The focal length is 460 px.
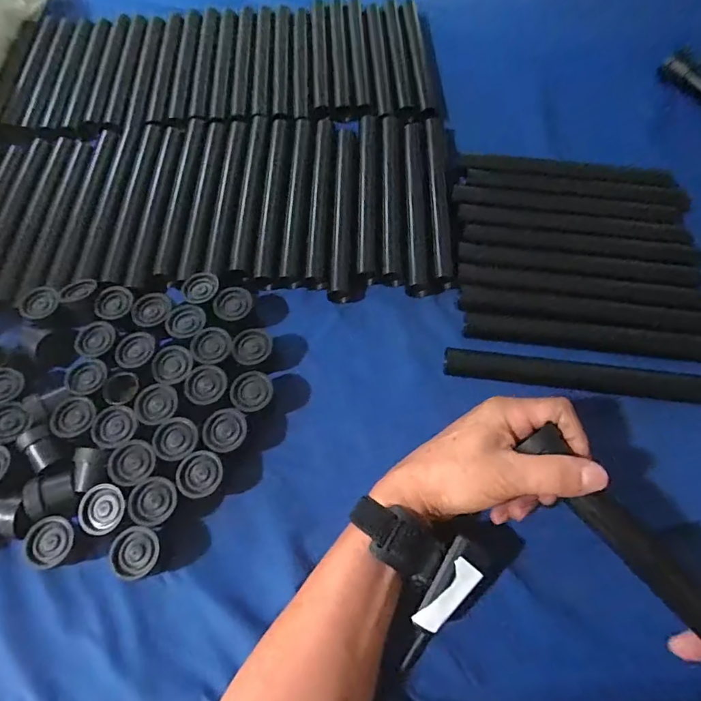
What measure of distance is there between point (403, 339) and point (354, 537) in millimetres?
194

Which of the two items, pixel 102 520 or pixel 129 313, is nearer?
pixel 102 520

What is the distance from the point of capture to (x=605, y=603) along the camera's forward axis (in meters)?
0.334

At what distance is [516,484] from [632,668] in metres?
0.163

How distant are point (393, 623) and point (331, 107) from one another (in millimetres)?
545

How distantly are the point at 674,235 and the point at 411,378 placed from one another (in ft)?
1.035

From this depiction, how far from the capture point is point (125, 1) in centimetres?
67.9

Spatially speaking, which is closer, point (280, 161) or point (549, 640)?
point (549, 640)

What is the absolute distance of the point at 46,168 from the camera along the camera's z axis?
532 millimetres

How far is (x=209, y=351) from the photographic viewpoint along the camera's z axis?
0.405 m

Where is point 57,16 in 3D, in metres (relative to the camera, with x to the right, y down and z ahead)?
(-0.416, -0.474, 0.659)

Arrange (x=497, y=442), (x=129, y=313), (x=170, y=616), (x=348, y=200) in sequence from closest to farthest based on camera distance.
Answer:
(x=497, y=442) < (x=170, y=616) < (x=129, y=313) < (x=348, y=200)

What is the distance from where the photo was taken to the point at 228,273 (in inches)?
18.07

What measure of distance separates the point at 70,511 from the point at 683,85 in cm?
82.5

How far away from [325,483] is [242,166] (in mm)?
359

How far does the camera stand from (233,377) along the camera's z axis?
39.4 centimetres

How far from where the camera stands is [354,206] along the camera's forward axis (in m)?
0.493

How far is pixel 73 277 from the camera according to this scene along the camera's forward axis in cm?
46.1

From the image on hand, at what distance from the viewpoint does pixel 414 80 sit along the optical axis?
22.83 inches

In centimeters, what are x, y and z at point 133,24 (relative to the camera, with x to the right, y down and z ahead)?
(-30.4, -45.9, 65.2)

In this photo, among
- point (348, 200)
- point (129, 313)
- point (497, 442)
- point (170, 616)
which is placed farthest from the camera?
point (348, 200)

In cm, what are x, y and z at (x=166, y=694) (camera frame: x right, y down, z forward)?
(-12.8, 23.9, 32.2)
